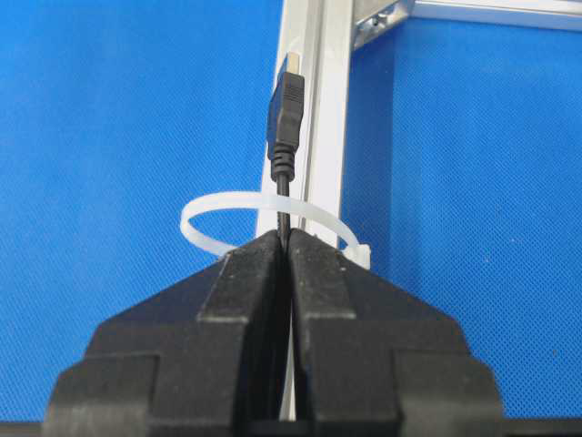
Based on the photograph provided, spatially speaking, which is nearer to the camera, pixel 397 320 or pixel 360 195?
pixel 397 320

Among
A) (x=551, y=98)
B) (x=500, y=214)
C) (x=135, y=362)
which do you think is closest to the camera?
(x=135, y=362)

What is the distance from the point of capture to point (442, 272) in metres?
0.232

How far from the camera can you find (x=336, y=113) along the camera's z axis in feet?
0.767

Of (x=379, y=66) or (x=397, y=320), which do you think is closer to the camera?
(x=397, y=320)

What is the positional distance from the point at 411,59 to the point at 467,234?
3.58 inches

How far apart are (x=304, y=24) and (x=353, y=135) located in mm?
52

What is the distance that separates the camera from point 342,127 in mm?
231

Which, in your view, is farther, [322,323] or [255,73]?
[255,73]

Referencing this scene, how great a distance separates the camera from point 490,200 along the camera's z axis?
24.5cm

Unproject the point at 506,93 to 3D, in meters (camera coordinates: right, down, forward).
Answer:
(0.099, -0.061, 0.269)

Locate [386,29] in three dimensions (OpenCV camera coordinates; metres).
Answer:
(0.045, -0.090, 0.270)

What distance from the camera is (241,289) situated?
0.327 ft

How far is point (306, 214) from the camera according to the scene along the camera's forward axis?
0.155 metres

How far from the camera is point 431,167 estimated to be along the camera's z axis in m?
0.252

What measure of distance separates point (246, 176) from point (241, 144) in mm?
16

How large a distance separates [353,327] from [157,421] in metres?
0.029

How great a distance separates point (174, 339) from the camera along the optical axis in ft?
0.266

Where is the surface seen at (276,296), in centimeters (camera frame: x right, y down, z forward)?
(-0.2, 1.5, 12.5)

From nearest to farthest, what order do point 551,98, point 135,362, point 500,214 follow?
point 135,362 < point 500,214 < point 551,98

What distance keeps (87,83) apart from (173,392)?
0.229 metres

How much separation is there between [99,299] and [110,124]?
81 mm

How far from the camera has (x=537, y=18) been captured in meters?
0.274
